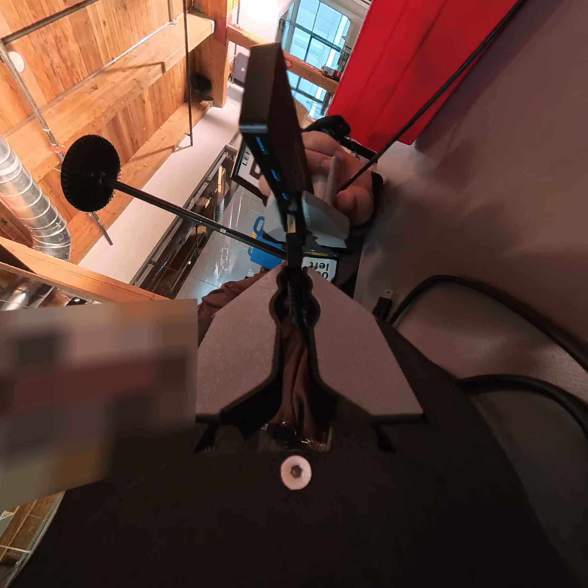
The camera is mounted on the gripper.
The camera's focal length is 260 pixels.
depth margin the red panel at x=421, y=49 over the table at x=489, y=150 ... 5 cm.
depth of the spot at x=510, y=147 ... 15 cm.
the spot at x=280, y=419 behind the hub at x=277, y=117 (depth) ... 28 cm.
